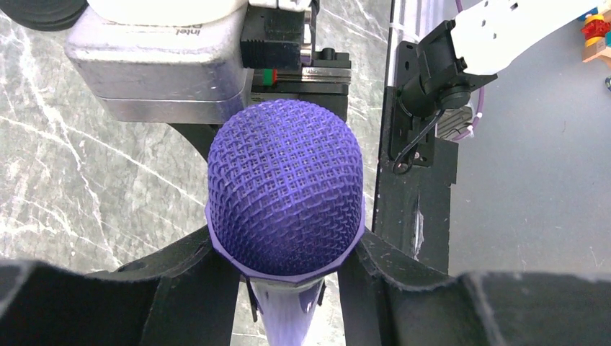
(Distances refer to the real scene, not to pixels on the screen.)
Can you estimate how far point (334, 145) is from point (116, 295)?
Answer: It comes to 5.9 cm.
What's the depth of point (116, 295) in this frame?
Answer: Approximately 4.6 cm.
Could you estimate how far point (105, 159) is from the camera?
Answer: Point (105, 159) sits about 38.3 cm away.
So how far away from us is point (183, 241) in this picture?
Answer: Somewhere near 9.7 cm.
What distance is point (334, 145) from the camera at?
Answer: Depth: 8.5 cm.
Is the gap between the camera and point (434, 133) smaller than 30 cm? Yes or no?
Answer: no
